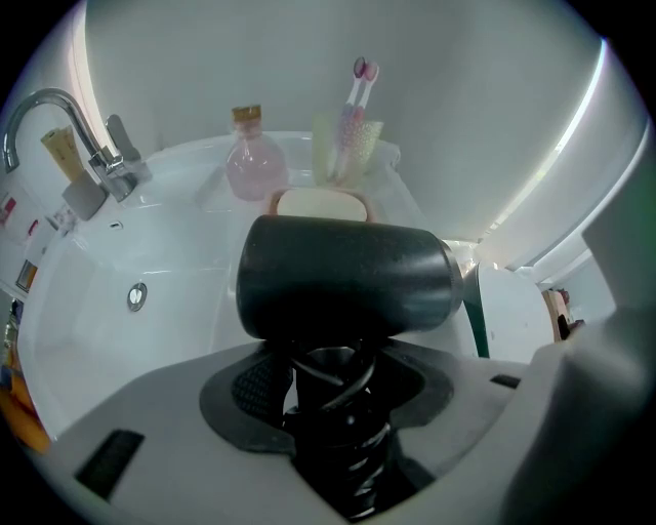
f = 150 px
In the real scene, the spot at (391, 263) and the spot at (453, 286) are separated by 41mm, point to point.
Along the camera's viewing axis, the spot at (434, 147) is 308mm out.
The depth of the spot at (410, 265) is 64mm.
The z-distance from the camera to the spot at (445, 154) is 318mm.
